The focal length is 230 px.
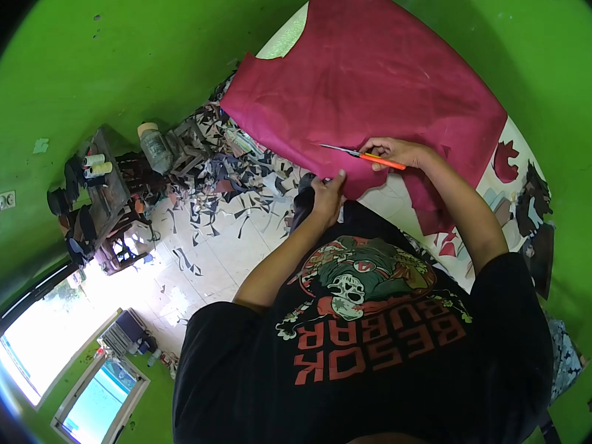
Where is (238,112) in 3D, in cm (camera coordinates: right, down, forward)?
(-16.7, -31.0, 58.1)

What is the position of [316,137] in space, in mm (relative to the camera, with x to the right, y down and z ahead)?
(50, -213, 546)

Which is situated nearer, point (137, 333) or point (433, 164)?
point (433, 164)

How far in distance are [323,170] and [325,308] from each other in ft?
1.288

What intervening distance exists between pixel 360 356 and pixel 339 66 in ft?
2.144

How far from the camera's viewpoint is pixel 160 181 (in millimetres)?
1264

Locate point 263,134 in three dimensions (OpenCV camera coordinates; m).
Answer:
(-0.091, -0.239, 0.592)

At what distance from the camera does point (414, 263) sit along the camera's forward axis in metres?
0.335

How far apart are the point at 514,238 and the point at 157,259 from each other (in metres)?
2.303

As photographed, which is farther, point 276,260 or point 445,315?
point 276,260

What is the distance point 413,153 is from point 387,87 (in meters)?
0.239

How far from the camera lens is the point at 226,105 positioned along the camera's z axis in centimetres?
57.7

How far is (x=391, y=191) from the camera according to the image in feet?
1.979

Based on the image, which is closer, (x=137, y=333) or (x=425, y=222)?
(x=425, y=222)

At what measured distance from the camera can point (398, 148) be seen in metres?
0.438

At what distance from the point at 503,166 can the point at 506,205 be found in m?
0.144

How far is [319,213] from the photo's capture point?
0.497 m

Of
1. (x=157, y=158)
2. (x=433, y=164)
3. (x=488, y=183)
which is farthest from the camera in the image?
(x=157, y=158)

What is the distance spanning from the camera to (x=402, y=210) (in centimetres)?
61.3

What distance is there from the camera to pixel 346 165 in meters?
0.540

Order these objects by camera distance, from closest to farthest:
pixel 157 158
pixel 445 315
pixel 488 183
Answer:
pixel 445 315
pixel 488 183
pixel 157 158

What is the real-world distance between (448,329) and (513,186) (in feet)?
2.426

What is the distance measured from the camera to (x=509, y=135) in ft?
1.578
